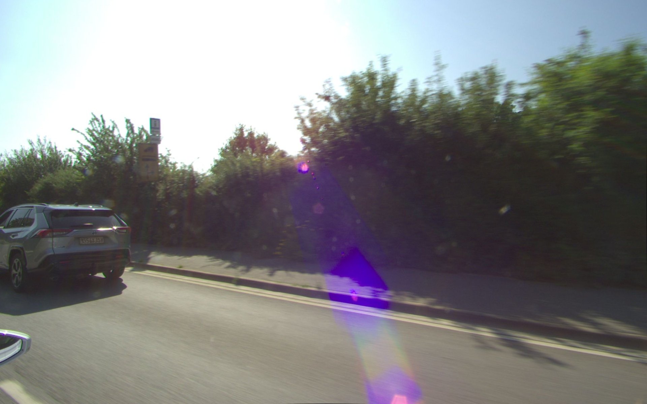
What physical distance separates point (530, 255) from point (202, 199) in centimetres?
1014

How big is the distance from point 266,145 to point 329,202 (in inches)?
561

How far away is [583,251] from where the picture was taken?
6.21 m

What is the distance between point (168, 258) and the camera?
976 cm

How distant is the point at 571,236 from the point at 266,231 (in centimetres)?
761

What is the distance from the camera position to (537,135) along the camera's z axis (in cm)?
735

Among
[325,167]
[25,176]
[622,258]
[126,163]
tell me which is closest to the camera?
[622,258]

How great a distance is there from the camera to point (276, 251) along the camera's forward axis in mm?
9611

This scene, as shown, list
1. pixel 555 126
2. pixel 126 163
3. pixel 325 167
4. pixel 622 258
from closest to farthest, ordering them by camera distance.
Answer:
pixel 622 258
pixel 555 126
pixel 325 167
pixel 126 163

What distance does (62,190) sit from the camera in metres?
16.7

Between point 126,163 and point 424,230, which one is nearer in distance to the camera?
point 424,230

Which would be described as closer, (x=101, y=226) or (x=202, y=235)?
(x=101, y=226)

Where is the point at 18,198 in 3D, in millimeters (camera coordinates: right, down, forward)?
(-20705, -649, 22419)

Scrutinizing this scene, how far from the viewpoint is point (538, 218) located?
660 cm

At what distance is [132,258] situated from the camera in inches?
254

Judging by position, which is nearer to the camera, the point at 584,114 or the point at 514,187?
the point at 584,114

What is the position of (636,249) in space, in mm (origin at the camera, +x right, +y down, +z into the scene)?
(5429, 690, 5757)

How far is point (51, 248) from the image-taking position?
5.60 metres

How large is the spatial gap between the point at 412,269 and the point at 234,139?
1783cm

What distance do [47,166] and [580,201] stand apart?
27.0 meters

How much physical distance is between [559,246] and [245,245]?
8.44 meters

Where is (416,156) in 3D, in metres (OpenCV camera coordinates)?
(2.14, -1.15, 7.67)

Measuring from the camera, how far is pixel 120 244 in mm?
6275
